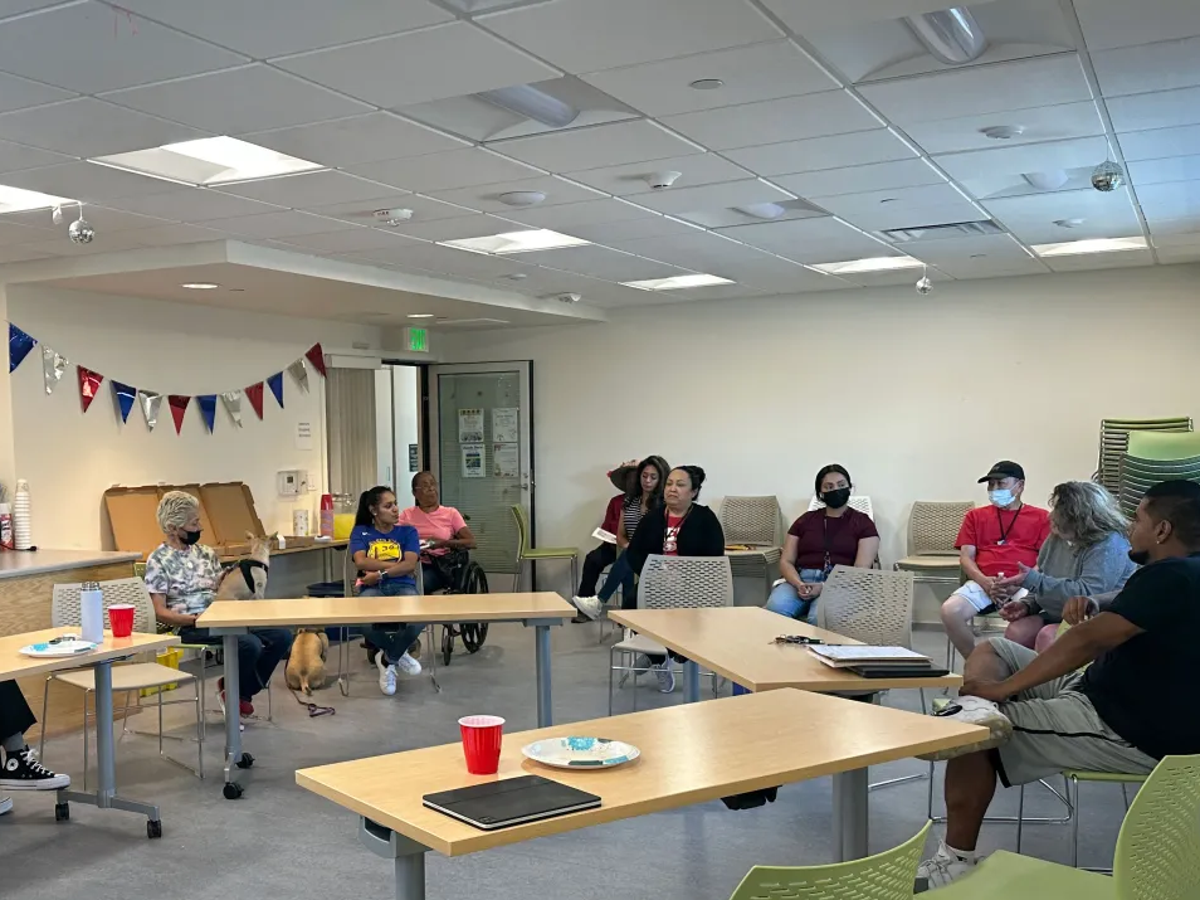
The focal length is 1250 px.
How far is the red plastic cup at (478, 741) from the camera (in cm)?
258.6
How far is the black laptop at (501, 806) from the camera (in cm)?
239.6
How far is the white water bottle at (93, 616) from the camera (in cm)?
468.0
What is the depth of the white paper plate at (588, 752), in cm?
270.7
